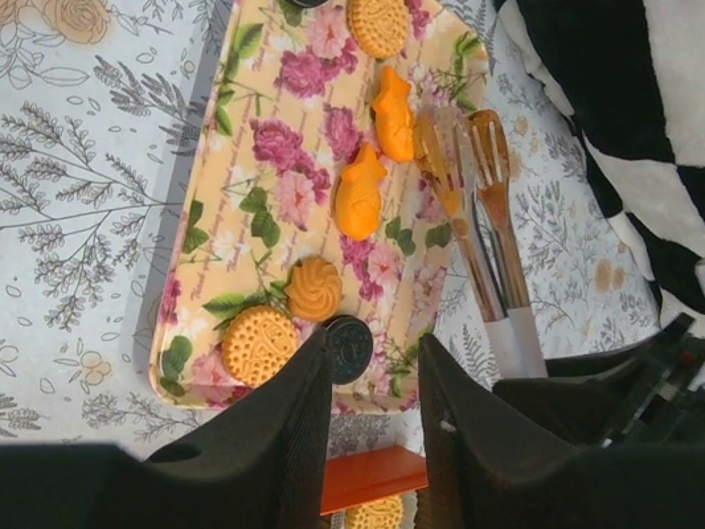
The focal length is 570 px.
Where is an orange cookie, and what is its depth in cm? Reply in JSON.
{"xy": [376, 7], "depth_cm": 37.1}
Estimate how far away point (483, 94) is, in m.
0.45
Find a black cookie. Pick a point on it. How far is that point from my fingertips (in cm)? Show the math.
Where the fingertips would meet: pixel (376, 340), depth ≈ 14.9 cm
Black cookie: pixel (348, 333), depth ≈ 38.2 cm
Ahead = object depth - fingertip depth = 38.2 - 14.9 = 23.3 cm
Right of the fingertips ≈ -2.2 cm
Down from the fingertips ≈ 2.5 cm
Distance = √(ahead² + right² + down²) = √(23.3² + (-2.2)² + 2.5²) = 23.5 cm
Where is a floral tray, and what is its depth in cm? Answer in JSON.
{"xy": [286, 123], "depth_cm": 34.5}
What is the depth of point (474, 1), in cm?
45.5
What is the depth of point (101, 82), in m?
0.28
